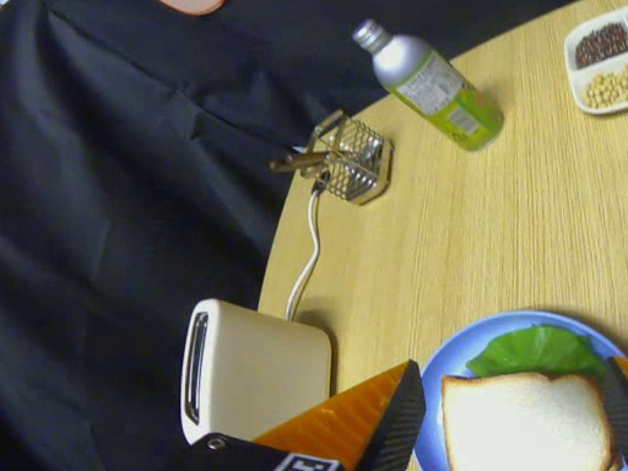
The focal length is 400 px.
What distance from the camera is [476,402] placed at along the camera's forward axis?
0.258 metres

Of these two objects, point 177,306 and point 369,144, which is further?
point 177,306

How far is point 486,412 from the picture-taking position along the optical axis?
24.7 cm

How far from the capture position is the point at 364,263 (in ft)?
1.673

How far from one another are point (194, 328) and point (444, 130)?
1.362 feet

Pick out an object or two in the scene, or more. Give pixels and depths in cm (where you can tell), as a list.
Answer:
- toaster (253, 371): 42.2 cm
- small wire basket (351, 160)
- green label (429, 85): 34.8 cm
- leafy greens (537, 351): 24.2 cm

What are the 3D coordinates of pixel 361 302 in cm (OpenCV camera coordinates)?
(5.4, 9.2, 48.6)

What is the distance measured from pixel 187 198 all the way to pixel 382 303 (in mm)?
837

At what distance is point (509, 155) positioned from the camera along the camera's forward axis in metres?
0.367

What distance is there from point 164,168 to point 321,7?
0.678 m

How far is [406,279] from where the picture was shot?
428mm

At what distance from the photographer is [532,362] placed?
0.242 m

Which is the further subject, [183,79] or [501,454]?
[183,79]

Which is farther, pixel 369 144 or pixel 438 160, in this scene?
pixel 369 144

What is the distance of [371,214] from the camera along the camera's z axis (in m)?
0.543

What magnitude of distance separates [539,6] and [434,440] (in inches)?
26.39

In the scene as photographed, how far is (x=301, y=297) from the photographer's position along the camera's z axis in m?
0.630

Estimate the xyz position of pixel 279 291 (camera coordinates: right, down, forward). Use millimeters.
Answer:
(-67, 110, 712)
